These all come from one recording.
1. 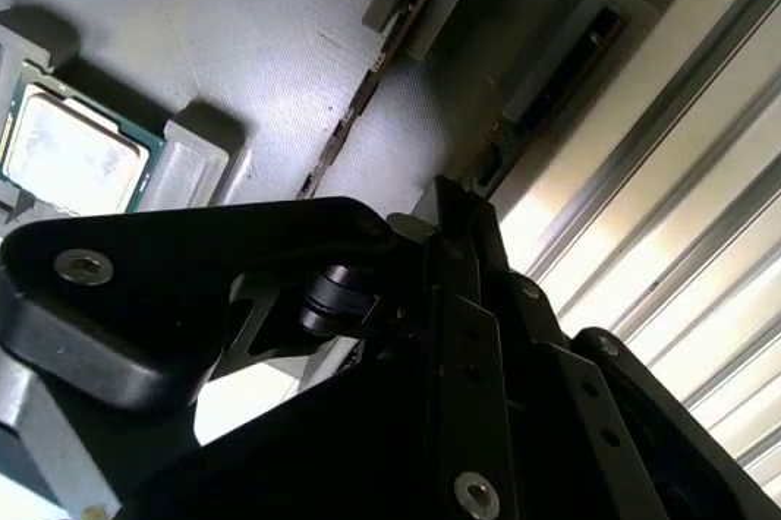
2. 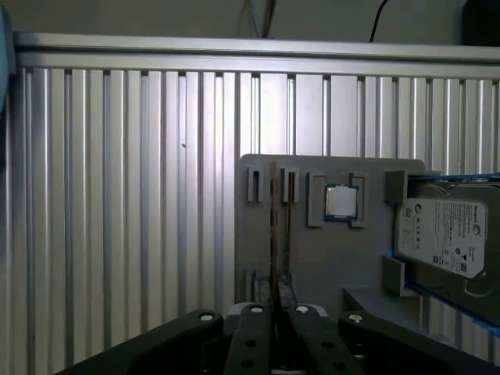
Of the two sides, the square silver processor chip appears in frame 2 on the right.
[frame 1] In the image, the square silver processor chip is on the left.
